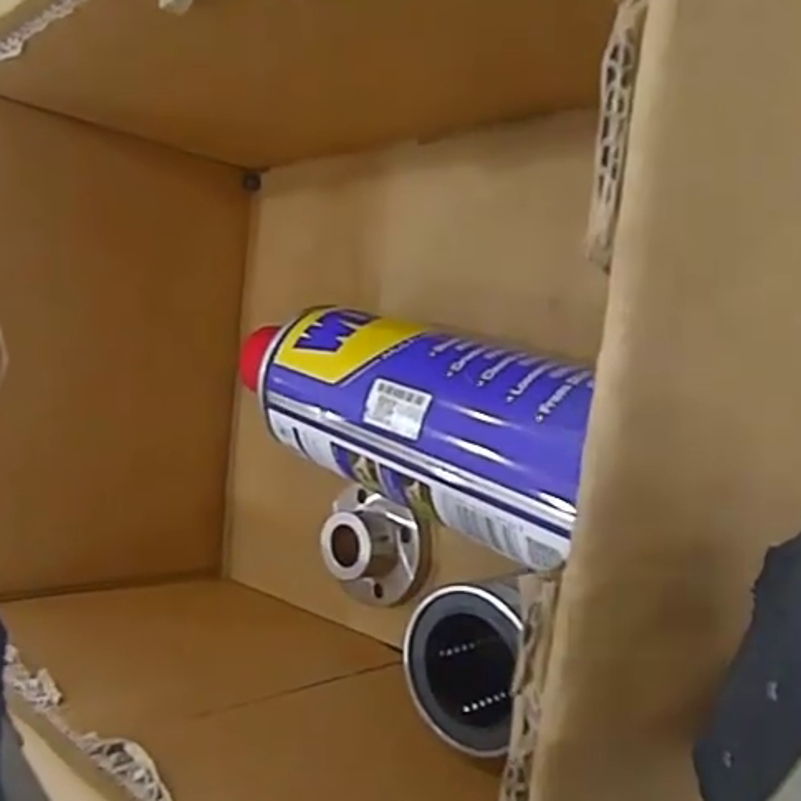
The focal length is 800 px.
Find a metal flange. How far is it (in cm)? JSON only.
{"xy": [371, 543], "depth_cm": 33.7}
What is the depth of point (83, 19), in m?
0.250
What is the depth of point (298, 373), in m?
0.295
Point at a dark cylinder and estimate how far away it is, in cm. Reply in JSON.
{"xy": [469, 664], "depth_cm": 24.4}
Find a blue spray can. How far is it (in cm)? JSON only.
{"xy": [427, 402], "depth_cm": 25.1}
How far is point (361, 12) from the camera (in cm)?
22.9
